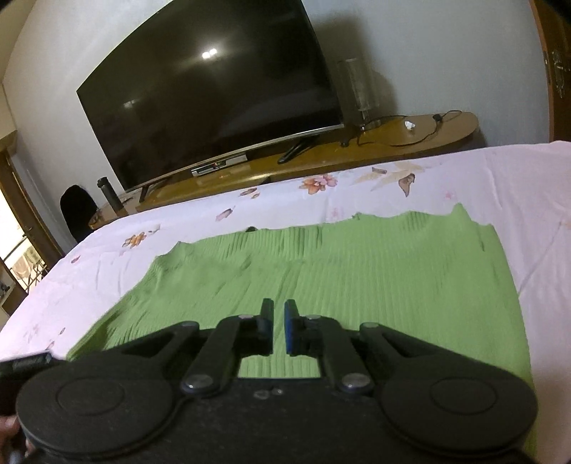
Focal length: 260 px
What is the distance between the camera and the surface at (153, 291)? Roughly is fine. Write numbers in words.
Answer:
Thirty-two centimetres.
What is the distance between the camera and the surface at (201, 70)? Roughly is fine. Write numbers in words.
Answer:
Seventy-five centimetres.
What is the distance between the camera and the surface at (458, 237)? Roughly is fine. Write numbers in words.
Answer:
Twenty-one centimetres.
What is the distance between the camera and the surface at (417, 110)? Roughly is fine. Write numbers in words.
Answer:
Eighty-four centimetres.
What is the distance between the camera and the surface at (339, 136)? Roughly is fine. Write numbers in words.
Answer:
Eighty-two centimetres.
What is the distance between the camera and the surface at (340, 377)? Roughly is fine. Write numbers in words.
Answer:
Six centimetres.
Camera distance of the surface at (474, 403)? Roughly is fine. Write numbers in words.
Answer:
Four centimetres.
